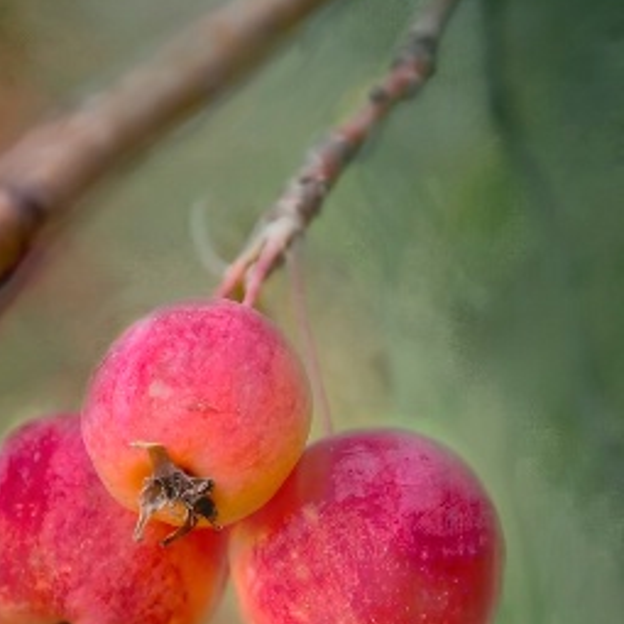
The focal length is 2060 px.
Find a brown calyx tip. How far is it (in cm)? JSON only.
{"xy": [174, 495], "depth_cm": 20.7}
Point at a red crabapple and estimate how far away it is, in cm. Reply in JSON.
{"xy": [370, 573], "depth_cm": 21.6}
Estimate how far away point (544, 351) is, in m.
0.265
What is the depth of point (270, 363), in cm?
21.1
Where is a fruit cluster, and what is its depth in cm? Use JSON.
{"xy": [241, 510], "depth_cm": 21.3}
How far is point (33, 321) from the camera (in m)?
0.262
